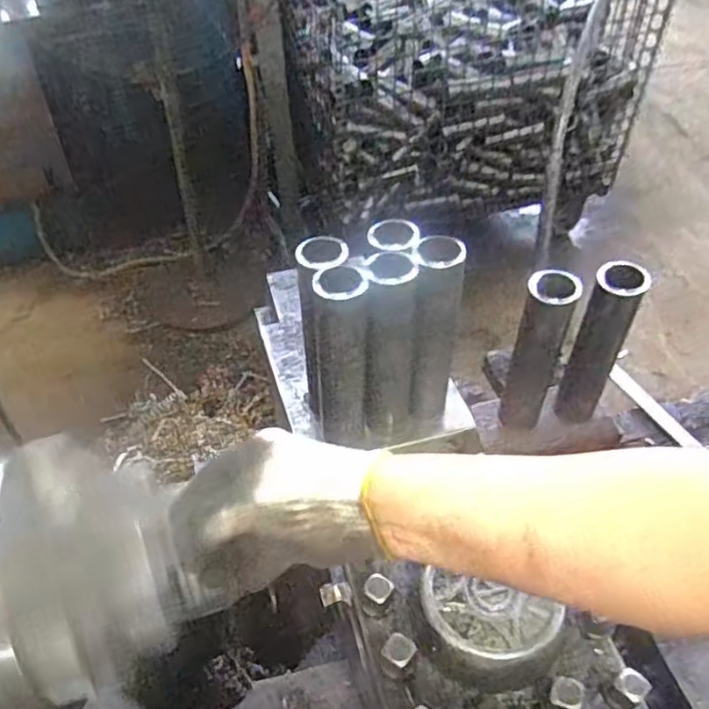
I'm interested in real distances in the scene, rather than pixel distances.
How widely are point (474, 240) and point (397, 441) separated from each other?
1.69m

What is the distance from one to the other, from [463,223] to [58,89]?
1305 mm

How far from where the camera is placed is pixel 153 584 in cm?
44.3

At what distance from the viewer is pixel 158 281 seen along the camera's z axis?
2.18 meters

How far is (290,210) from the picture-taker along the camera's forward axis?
7.851 ft

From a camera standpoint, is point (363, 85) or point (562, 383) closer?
point (562, 383)

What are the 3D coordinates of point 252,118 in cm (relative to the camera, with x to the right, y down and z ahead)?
(-33.1, -71.2, 220.7)

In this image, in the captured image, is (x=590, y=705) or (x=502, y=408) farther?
(x=502, y=408)

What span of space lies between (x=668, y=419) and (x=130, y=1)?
1.86m

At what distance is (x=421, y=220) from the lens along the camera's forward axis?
7.149ft

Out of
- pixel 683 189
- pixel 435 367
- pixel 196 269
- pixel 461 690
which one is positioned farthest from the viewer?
pixel 683 189

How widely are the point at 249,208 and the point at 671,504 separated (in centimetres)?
218.2

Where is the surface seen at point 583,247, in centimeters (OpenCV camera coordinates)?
(77.9, -34.0, 244.4)

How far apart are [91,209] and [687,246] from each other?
1.96m

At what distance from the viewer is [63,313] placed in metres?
2.40

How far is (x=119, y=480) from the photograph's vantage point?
19.07 inches

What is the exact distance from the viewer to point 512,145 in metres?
2.10

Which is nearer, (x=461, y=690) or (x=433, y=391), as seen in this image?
(x=461, y=690)

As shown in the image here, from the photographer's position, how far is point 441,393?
68.4cm

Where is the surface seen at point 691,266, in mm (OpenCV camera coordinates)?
(1054, -251, 2249)

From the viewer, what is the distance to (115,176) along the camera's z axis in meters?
2.26

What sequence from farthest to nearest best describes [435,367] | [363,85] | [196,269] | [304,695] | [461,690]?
[196,269], [363,85], [435,367], [304,695], [461,690]

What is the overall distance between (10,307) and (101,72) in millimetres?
839
